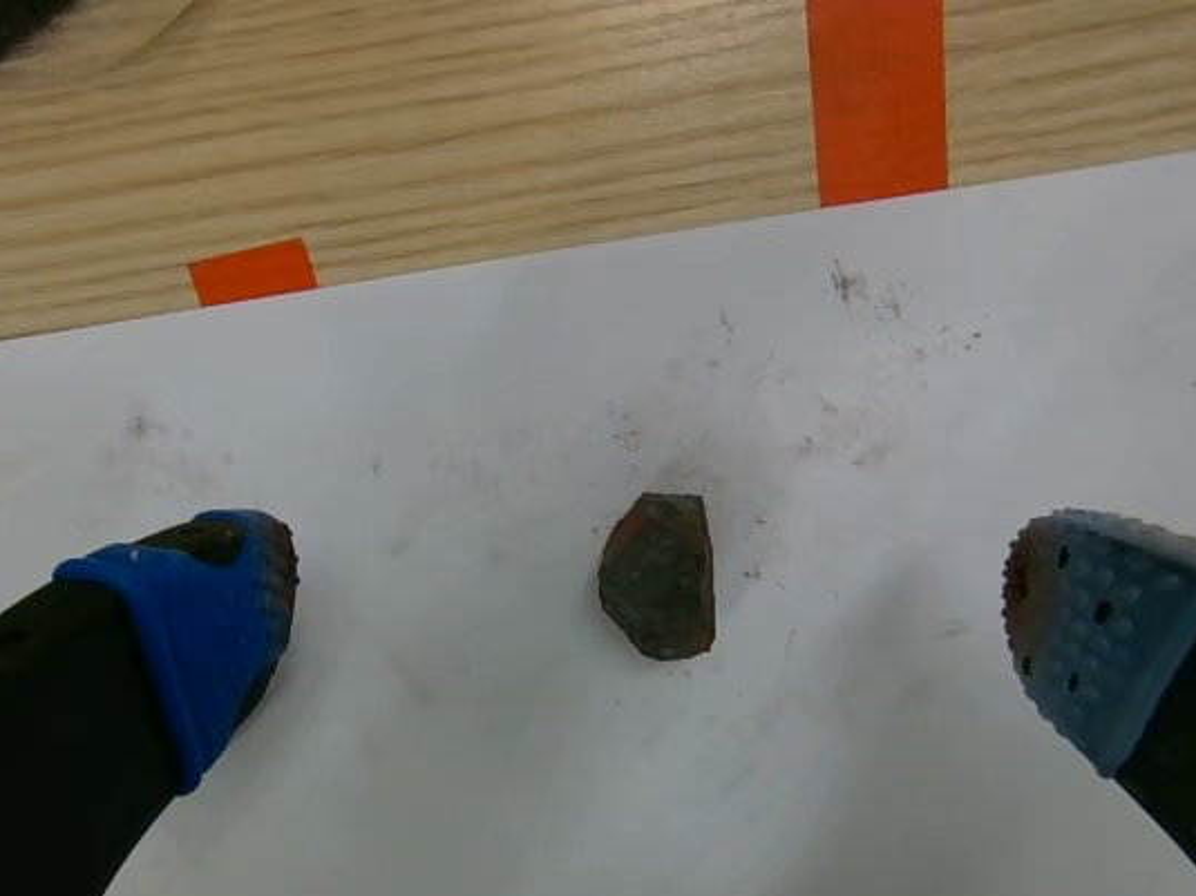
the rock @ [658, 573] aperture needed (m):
0.018
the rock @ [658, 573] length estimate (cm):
2.9
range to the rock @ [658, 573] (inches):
5.5
